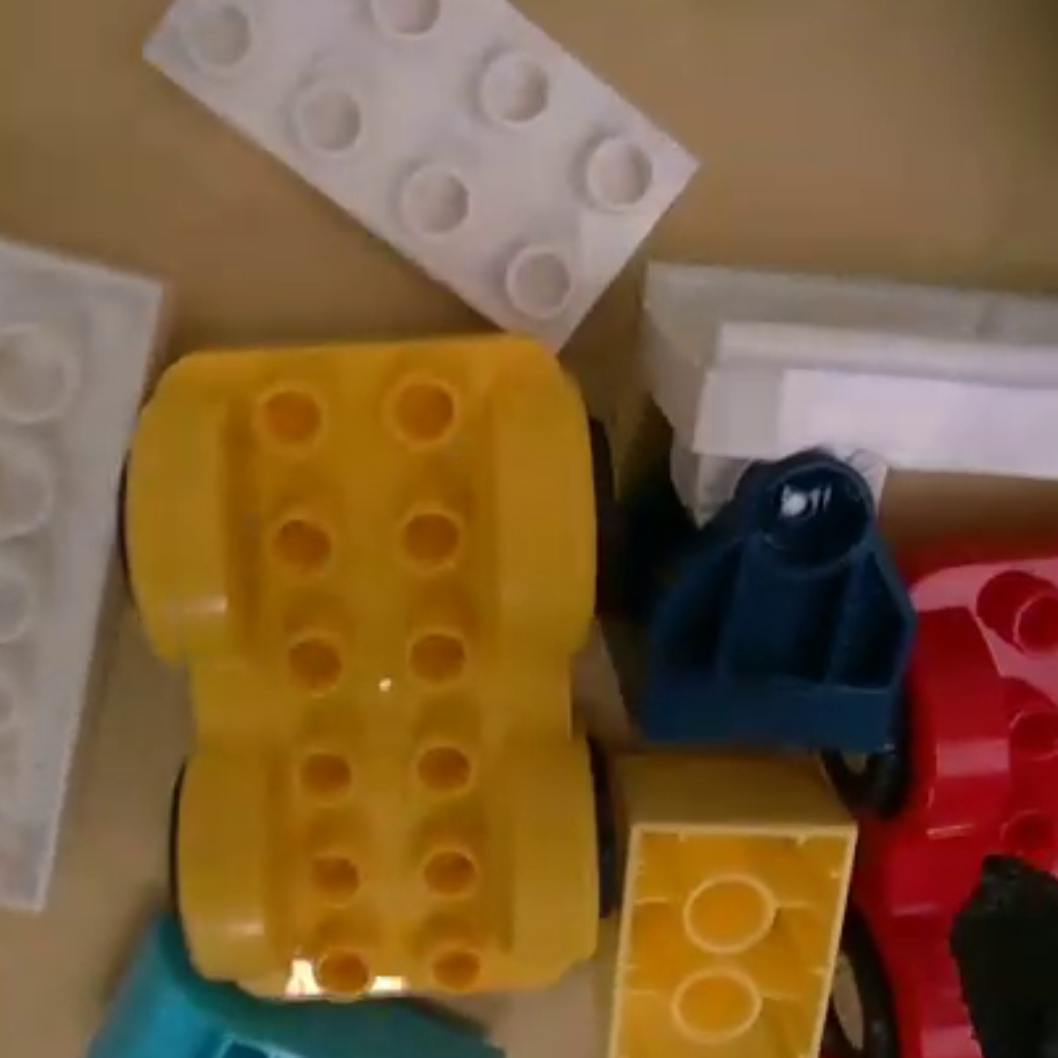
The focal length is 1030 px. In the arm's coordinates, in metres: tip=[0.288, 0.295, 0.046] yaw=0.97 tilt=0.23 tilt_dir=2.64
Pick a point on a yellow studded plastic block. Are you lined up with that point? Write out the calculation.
Yellow studded plastic block: at (365, 526)
Where the gripper would land: (467, 710)
Error right in the image ≈ -0.013 m
Error up in the image ≈ 0.026 m
Image right, in the arm's axes = (cos(yaw), sin(yaw)) = (cos(0.97), sin(0.97)) = (0.565, 0.825)
Image up, in the arm's axes = (-sin(yaw), cos(yaw)) = (-0.825, 0.565)
Move = error right * image right + error up * image up = -0.013 * (0.565, 0.825) + 0.026 * (-0.825, 0.565) = (-0.029, 0.004) m
Goal = tip + move = (0.288, 0.295) + (-0.029, 0.004) = (0.259, 0.299) m
Length of the move = sqrt((-0.029)^2 + 0.004^2) = 0.029 m
Lined up (within 0.02 m)? 0.029 >= 0.02, so no
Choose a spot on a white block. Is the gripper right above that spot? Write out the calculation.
White block: at (323, 25)
Where the gripper would land: (467, 710)
Error right in the image ≈ -0.018 m
Error up in the image ≈ 0.090 m
Image right, in the arm's axes = (cos(yaw), sin(yaw)) = (cos(0.97), sin(0.97)) = (0.565, 0.825)
Image up, in the arm's axes = (-sin(yaw), cos(yaw)) = (-0.825, 0.565)
Move = error right * image right + error up * image up = -0.018 * (0.565, 0.825) + 0.090 * (-0.825, 0.565) = (-0.084, 0.036) m
Goal = tip + move = (0.288, 0.295) + (-0.084, 0.036) = (0.204, 0.331) m
Length of the move = sqrt((-0.084)^2 + 0.036^2) = 0.091 m
Lined up (within 0.02 m)? 0.091 >= 0.02, so no
